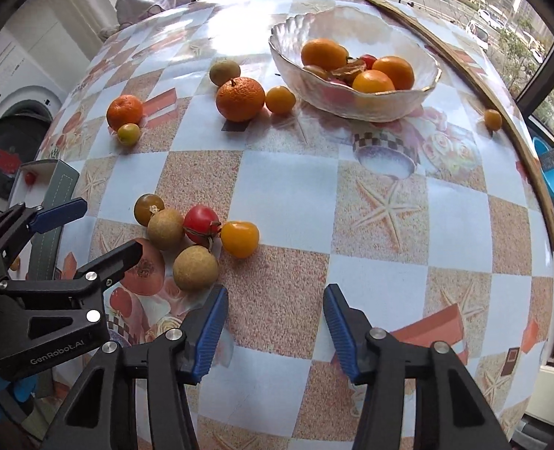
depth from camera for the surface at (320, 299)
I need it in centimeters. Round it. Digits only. 13
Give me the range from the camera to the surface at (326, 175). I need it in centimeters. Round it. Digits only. 14
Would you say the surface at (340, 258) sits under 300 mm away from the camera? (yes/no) Yes.
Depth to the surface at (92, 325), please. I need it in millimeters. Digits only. 70
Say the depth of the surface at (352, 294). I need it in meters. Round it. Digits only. 0.12
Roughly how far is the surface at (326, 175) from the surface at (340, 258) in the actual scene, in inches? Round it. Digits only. 2
